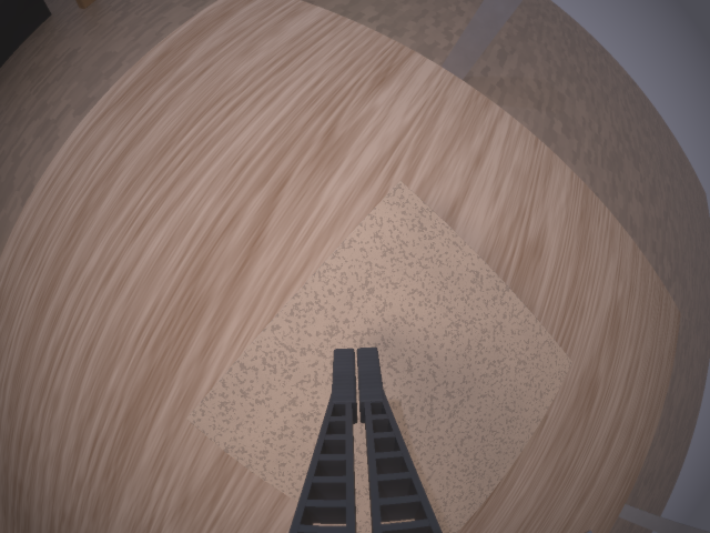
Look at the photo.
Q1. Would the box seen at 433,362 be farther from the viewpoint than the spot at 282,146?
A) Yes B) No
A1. B

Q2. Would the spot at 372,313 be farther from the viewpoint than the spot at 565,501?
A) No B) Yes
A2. A

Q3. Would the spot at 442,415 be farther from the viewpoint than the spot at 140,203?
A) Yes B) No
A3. B

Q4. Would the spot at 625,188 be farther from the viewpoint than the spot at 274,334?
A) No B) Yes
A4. B

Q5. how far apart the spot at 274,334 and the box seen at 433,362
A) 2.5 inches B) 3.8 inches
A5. B

